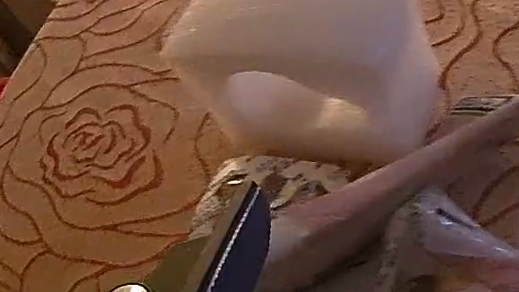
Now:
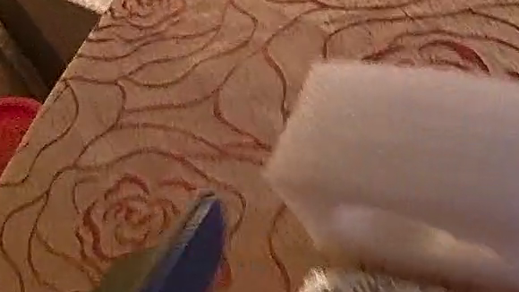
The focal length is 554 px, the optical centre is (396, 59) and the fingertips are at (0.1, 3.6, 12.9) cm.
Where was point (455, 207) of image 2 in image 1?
[318, 57]
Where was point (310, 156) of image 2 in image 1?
[198, 33]
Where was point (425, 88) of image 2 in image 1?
out of view
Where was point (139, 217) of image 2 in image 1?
[92, 139]
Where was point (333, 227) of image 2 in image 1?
[233, 108]
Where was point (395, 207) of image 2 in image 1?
[273, 67]
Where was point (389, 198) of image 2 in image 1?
[258, 58]
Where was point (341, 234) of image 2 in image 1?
[242, 115]
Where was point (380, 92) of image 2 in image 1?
out of view
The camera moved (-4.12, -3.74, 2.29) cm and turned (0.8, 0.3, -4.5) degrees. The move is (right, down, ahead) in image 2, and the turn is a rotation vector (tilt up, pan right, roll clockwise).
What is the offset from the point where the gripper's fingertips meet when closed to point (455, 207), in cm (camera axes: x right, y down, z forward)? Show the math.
Match in image 1: (318, 57)
Lens distortion: small
With the camera's turn undone = (318, 57) rotated by (-0.8, -0.3, 4.5) degrees = (315, 58)
Disparity in y = 58 - 207 = -149 px
Pixels from centre = 58 - 59 = -1 px
Depth = (focal length · move down - pixels from centre · move ahead) / disparity = (554 · (-3.74) - (-1) · 2.29) / (-149) = (-2071.96 - (-2.29)) / (-149) = -2069.67 / (-149) = 13.9 cm
Right of the camera = (x - centre x) · depth / focal length = (455 - 396) · 13.9 / 554 = 1.5 cm
Down from the camera = (y - centre y) · depth / focal length = (207 - 59) · 13.9 / 554 = 3.7 cm
From the fingertips = (right, down, depth) - fingertips = (1.5, 3.7, 13.9) - (0.1, 3.6, 12.9) = (1.4, 0.1, 1.0) cm
Between the fingers? maybe
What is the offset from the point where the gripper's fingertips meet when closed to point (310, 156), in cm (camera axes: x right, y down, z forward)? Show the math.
Match in image 1: (198, 33)
Lens distortion: small
With the camera's turn undone = (198, 33) rotated by (-0.8, -0.3, 4.5) degrees = (197, 25)
Disparity in y = 25 - 156 = -131 px
Pixels from centre = 25 - 59 = -34 px
Depth = (focal length · move down - pixels from centre · move ahead) / disparity = (554 · (-3.74) - (-34) · 2.29) / (-131) = (-2071.96 - (-77.86)) / (-131) = -1994.1 / (-131) = 15.2 cm
Right of the camera = (x - centre x) · depth / focal length = (310 - 396) · 15.2 / 554 = -2.4 cm
Down from the camera = (y - centre y) · depth / focal length = (156 - 59) · 15.2 / 554 = 2.7 cm
From the fingertips = (right, down, depth) - fingertips = (-2.4, 2.7, 15.2) - (0.1, 3.6, 12.9) = (-2.5, -0.9, 2.3) cm
Between the fingers? no
